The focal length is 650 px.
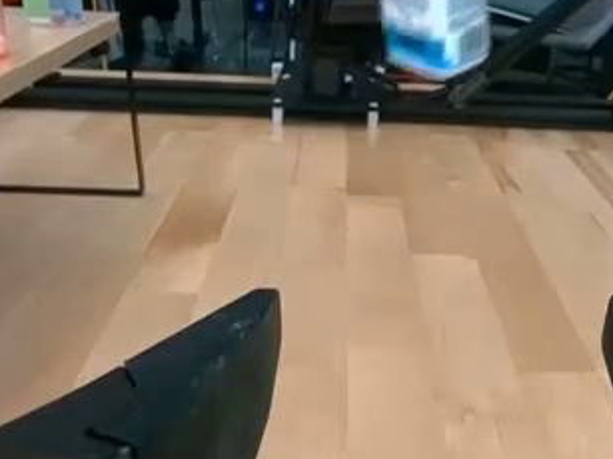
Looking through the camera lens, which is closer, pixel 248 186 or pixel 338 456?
pixel 338 456

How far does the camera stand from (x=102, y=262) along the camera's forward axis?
1.464ft

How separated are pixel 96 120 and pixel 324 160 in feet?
0.809

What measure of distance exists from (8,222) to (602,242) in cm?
43.7

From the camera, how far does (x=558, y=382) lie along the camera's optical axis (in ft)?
1.100

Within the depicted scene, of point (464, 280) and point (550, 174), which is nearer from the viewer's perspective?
point (464, 280)

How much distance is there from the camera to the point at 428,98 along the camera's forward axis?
725 millimetres

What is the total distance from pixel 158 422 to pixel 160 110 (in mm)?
715

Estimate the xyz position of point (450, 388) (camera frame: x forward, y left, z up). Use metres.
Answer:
(0.333, -0.076, -0.083)

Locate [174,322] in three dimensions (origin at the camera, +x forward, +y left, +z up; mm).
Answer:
(387, 74, -53)

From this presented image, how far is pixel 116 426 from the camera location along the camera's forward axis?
6.6cm

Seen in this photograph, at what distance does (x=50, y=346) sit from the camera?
0.369 metres

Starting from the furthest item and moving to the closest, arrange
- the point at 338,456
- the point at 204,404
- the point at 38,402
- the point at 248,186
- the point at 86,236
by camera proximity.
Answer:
the point at 248,186 > the point at 86,236 > the point at 38,402 > the point at 338,456 > the point at 204,404

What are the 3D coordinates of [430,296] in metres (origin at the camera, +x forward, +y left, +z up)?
(0.408, -0.080, -0.043)

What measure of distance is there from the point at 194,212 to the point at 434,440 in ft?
0.902

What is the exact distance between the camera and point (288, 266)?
441 millimetres

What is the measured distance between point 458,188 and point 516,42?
0.256m

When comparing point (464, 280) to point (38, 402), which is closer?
point (38, 402)

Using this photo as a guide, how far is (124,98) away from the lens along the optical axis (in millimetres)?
747

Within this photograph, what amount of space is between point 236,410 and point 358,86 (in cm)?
66.9

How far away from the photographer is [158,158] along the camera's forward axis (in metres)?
0.597

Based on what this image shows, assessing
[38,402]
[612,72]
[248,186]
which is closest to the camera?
[38,402]

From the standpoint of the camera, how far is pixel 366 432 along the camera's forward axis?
308 millimetres
